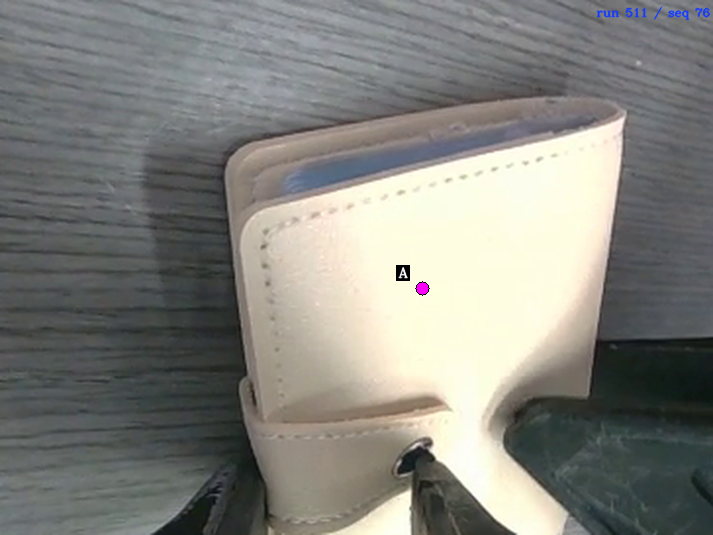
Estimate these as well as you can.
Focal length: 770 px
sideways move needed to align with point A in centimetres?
1.5 cm to the right
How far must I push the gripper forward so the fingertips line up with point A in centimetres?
1.3 cm
